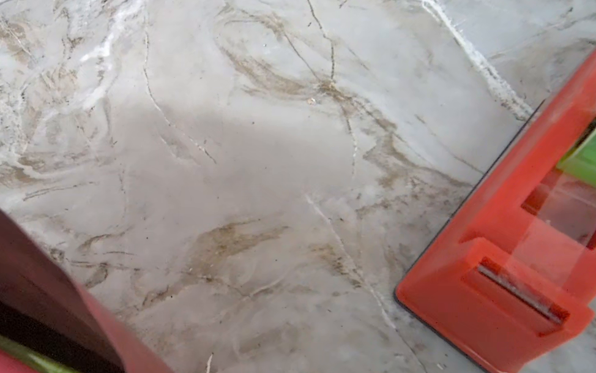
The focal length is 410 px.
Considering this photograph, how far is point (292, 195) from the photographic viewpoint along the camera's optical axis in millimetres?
271

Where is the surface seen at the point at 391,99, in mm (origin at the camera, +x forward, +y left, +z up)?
(307, -56, 52)

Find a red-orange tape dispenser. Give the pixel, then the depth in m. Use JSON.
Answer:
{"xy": [588, 190], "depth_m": 0.209}

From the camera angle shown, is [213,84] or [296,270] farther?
[213,84]

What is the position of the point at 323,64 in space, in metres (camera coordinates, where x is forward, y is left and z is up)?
(0.318, -0.014, 0.080)

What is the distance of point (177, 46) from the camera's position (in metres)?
0.32

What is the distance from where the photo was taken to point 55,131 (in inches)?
11.10

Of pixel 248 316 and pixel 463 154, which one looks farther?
pixel 463 154

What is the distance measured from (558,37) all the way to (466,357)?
208mm

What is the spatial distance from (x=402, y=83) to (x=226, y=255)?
16.1 centimetres

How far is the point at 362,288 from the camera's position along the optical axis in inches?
9.76

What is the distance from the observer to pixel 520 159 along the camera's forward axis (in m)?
0.23

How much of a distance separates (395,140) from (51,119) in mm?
246

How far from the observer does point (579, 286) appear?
208 mm

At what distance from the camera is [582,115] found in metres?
0.22

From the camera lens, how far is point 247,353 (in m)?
0.23

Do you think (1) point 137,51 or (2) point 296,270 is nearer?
(2) point 296,270

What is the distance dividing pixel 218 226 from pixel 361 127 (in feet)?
0.36
